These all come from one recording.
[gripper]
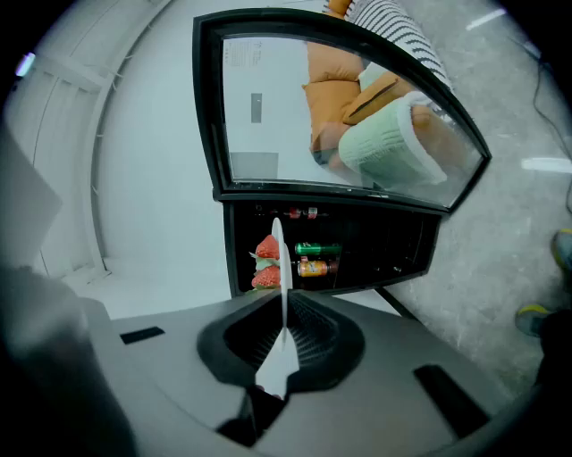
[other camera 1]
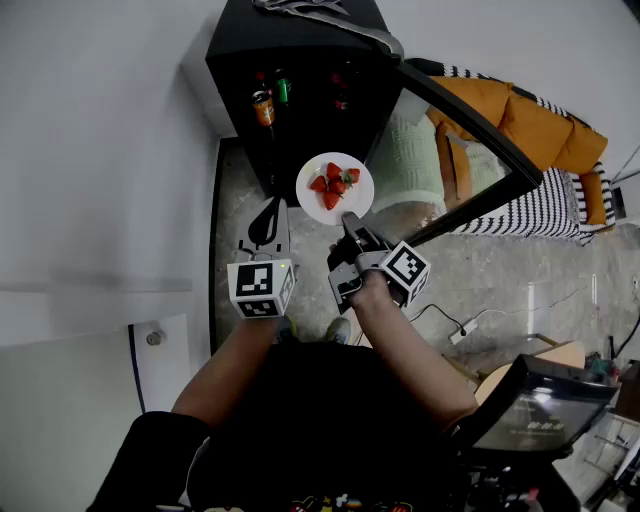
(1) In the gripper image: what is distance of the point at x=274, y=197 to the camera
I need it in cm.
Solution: ~31.1 centimeters.
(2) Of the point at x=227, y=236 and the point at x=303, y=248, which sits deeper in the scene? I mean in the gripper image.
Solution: The point at x=303, y=248.
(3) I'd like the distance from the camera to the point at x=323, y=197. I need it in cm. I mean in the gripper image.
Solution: ~32.5 centimeters.
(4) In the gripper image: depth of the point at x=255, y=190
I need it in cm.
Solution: ~30.3 centimeters.
